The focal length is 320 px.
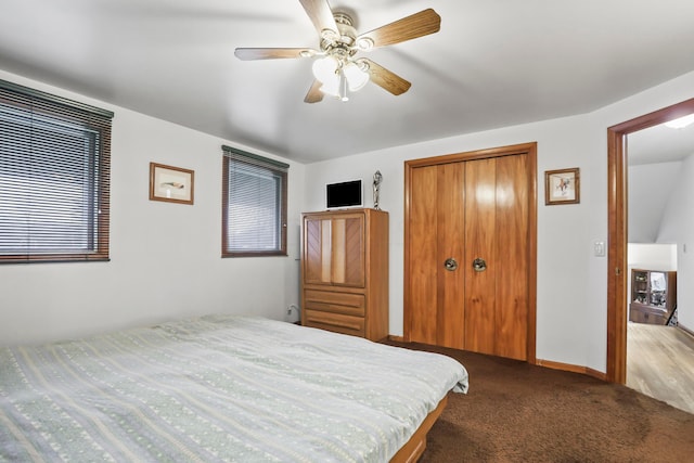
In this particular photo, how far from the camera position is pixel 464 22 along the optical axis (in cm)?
166

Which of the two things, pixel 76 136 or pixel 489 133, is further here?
pixel 489 133

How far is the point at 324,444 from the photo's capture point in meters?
0.95

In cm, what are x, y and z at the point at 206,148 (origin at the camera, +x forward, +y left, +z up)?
(334, 146, 87)

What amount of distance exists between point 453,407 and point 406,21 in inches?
90.7

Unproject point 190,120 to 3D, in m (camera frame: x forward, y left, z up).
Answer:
(2.99, 1.46, 1.03)

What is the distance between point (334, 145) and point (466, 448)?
307cm

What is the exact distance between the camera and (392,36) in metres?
1.48

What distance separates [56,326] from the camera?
2.30m

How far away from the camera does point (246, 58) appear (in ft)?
5.42

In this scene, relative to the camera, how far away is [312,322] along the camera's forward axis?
12.6ft

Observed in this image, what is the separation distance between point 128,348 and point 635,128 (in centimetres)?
384

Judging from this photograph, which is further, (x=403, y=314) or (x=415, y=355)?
(x=403, y=314)

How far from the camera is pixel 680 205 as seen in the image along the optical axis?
4.42m

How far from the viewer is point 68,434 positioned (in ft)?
3.26

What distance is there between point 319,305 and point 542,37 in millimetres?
3143

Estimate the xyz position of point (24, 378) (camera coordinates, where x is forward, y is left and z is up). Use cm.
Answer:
(142, 142, -65)

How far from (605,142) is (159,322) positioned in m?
4.16

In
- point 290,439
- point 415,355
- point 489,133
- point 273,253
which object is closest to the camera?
point 290,439

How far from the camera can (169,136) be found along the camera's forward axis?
3.02 m

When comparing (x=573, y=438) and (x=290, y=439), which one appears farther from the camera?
(x=573, y=438)

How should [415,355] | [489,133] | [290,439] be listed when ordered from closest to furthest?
[290,439] < [415,355] < [489,133]

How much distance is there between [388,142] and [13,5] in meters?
2.97
